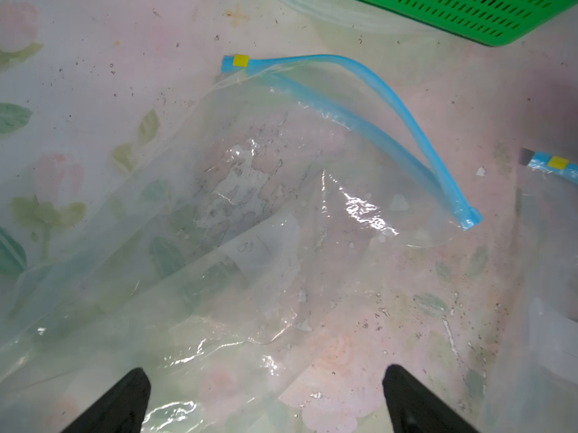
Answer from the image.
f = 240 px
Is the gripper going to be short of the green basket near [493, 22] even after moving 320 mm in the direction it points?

Nope

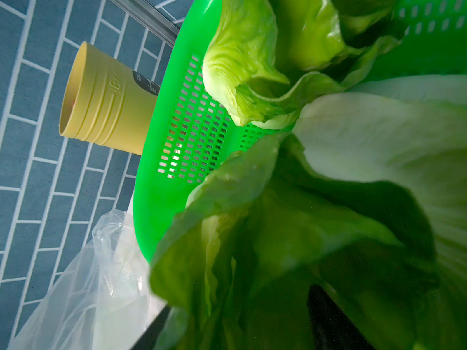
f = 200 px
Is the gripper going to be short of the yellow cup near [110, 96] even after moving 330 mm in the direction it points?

Nope

